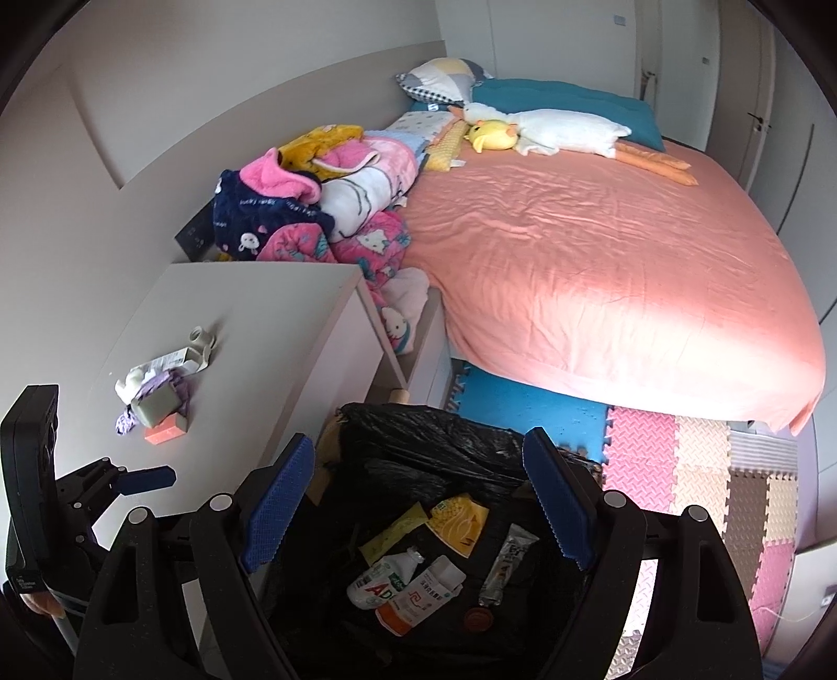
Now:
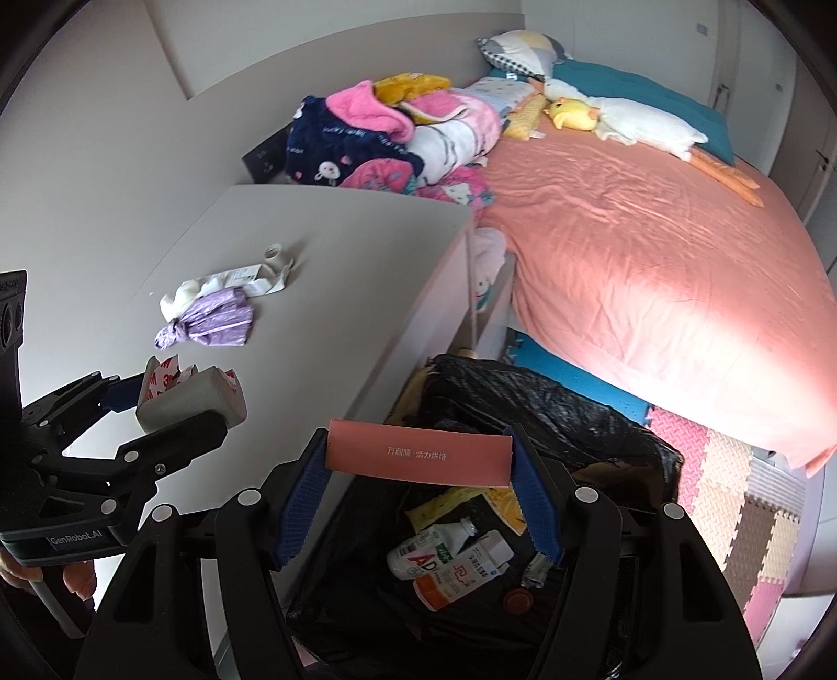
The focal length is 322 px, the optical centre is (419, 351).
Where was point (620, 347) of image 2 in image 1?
[562, 358]
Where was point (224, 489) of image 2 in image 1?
hidden
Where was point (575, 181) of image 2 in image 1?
[494, 204]
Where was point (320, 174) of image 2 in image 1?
[243, 245]
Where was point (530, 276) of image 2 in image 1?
[457, 307]
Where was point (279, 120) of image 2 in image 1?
[204, 195]
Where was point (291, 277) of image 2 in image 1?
[213, 355]
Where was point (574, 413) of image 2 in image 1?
[478, 440]
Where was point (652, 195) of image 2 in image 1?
[576, 200]
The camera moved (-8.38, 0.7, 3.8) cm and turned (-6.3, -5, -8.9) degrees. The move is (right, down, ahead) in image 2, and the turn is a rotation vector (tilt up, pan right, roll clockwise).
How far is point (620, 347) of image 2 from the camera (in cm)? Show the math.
In image 1: (562, 358)
Lens distortion: too large to triangulate
Depth by eye ≈ 74.8 cm
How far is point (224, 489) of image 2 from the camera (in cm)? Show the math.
In image 1: hidden, so can't triangulate
Depth by eye ≈ 22.3 cm
